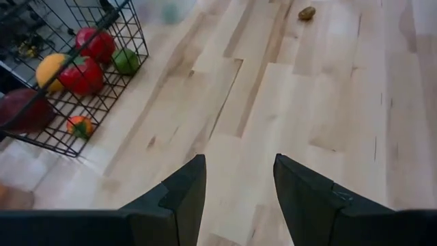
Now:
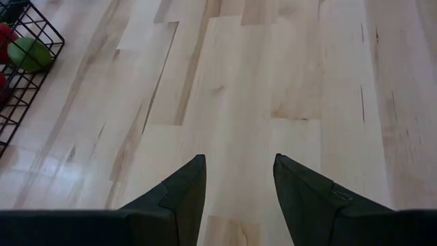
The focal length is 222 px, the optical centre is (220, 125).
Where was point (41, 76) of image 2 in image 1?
[128, 78]
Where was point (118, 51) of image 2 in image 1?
[192, 72]
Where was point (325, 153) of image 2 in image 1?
[345, 176]
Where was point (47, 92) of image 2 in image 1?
[132, 91]
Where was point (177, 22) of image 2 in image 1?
[242, 60]
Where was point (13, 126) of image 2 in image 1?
[104, 112]
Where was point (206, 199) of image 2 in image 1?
[256, 192]
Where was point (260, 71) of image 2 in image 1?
[304, 110]
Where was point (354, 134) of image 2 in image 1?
[366, 167]
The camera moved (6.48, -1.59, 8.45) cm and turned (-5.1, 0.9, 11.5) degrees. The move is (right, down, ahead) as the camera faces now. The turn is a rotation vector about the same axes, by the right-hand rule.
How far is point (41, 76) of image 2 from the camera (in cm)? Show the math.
Same point in image 1: (128, 78)
Lens distortion: small
Corrected for the turn = (128, 78) rotated by (5.1, -0.9, -11.5) degrees = (112, 77)
Disparity in x = 112 - 41 = 71 px
Pixels from centre = 112 - 220 = -108 px
Depth = (focal length * move right - pixels from centre * move ahead) / disparity = (222 * 6.48 - (-108) * 8.45) / 71 = (1438.56 - (-912.6)) / 71 = 2351.16 / 71 = 33.1 cm
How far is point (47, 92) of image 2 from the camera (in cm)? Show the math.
Same point in image 1: (132, 91)
Lens distortion: small
Corrected for the turn = (132, 91) rotated by (5.1, -0.9, -11.5) degrees = (120, 89)
Disparity in x = 120 - 47 = 73 px
Pixels from centre = 120 - 220 = -100 px
Depth = (focal length * move right - pixels from centre * move ahead) / disparity = (222 * 6.48 - (-100) * 8.45) / 73 = (1438.56 - (-845)) / 73 = 2283.56 / 73 = 31.3 cm
